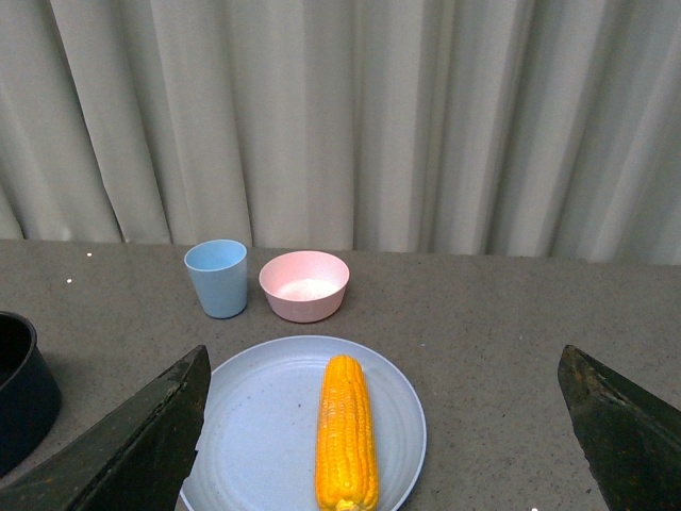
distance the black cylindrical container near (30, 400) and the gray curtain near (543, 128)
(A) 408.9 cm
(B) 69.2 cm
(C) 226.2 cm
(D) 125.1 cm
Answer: B
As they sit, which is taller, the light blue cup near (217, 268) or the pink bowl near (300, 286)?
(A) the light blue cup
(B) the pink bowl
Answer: A
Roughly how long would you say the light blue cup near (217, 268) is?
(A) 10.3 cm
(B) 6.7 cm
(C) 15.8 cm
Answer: A
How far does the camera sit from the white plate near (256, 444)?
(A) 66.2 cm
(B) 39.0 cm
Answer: B
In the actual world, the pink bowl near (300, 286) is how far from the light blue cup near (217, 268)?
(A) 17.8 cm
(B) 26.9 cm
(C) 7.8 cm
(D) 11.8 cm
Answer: D
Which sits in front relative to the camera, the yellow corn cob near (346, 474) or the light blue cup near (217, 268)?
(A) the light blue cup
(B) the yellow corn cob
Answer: B
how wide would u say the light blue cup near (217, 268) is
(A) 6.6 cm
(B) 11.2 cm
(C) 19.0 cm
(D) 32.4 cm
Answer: A
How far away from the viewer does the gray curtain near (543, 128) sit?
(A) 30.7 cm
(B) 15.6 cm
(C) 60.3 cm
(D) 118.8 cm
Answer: C
